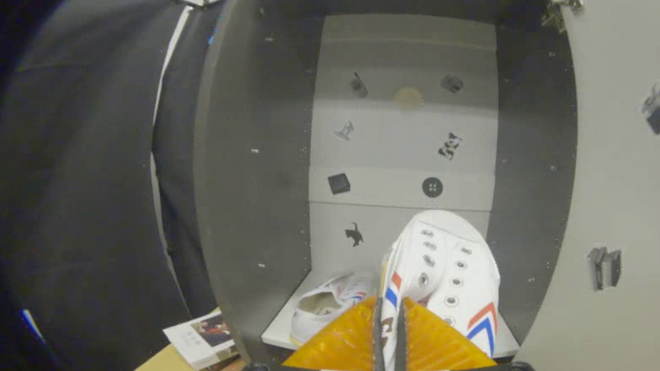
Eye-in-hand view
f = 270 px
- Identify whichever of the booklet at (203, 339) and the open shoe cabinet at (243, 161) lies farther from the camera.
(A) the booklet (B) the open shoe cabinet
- A
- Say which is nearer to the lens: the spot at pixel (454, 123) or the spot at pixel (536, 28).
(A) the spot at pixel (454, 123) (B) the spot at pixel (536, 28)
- B
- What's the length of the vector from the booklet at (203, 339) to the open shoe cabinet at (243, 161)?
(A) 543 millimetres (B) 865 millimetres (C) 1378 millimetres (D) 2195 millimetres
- A
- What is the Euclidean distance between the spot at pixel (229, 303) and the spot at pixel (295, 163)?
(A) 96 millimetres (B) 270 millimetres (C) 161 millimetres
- B
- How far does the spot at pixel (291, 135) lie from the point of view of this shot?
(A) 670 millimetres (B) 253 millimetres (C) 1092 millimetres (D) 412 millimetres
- D
